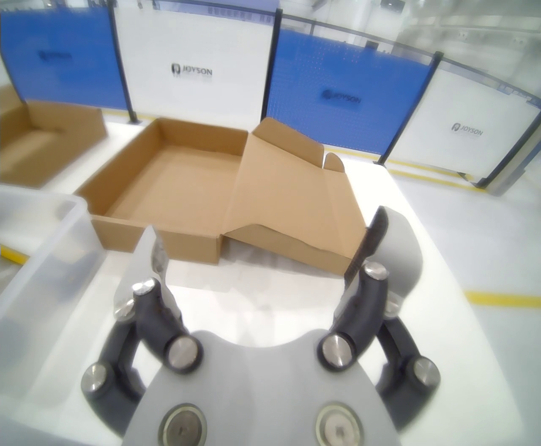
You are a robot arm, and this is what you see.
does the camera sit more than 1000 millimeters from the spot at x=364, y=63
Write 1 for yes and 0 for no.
1
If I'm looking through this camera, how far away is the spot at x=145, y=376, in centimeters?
~19.7 centimeters
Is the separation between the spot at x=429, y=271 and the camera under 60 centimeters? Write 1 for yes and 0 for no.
1
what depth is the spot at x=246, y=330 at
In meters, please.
~0.245 meters
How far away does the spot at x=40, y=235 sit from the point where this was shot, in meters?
~0.281 meters
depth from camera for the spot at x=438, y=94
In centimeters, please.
~196.1 centimeters
